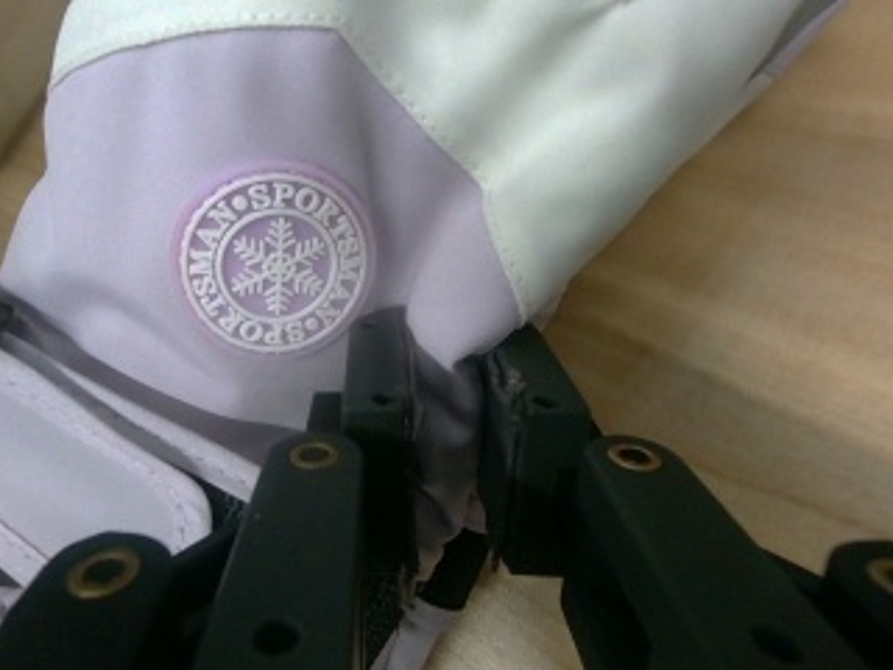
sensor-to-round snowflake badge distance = 8.3cm
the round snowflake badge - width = 2.6cm
